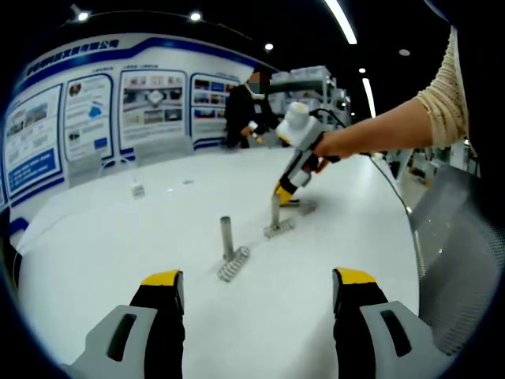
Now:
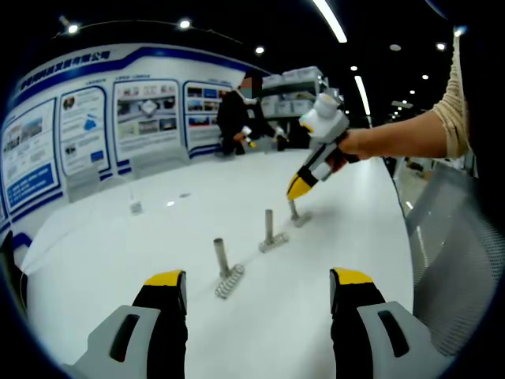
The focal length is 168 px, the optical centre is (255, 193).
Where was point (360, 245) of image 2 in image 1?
[365, 236]
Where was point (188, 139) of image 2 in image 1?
[193, 131]
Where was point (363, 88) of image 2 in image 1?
[370, 91]
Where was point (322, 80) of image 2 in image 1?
[330, 80]
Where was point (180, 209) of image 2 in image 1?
[183, 195]
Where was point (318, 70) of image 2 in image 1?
[326, 70]
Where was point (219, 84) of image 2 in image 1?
[227, 78]
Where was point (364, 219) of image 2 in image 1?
[368, 214]
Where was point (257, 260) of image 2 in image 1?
[262, 244]
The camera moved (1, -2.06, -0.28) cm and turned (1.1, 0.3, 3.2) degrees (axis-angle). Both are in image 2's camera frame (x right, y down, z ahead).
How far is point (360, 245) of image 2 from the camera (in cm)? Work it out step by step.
In image 1: (365, 236)
Lens distortion: too large to triangulate
Depth by eye ≈ 23.3 cm
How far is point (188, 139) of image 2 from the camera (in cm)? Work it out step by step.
In image 1: (193, 131)
Lens distortion: too large to triangulate
Depth by eye ≈ 217.7 cm
